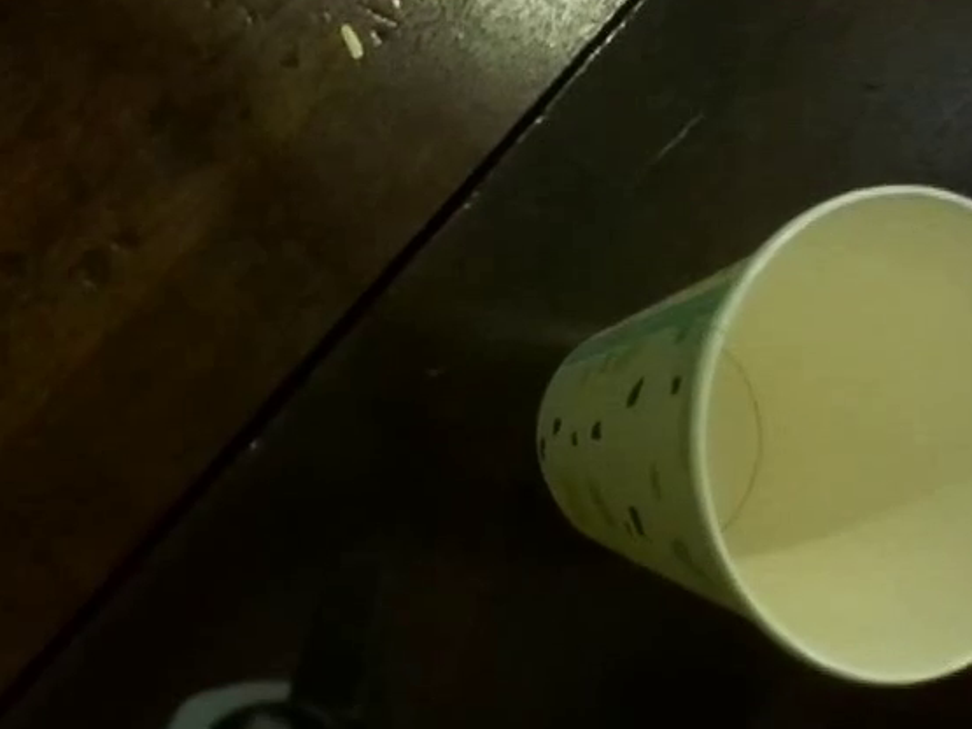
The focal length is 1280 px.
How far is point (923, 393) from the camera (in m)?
0.278
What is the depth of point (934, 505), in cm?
27.8
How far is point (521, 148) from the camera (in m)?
0.329
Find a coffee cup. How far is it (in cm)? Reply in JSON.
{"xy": [904, 424], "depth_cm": 28.6}
